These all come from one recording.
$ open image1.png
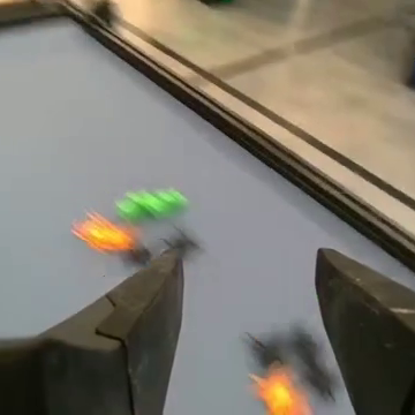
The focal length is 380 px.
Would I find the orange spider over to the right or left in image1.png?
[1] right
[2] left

2

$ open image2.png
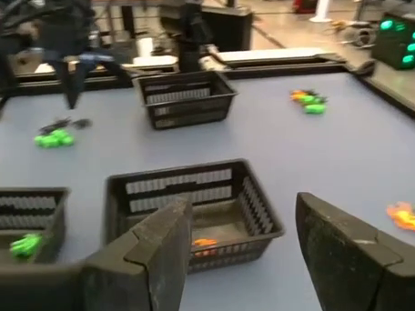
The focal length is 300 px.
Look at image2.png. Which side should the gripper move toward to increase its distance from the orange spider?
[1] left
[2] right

1

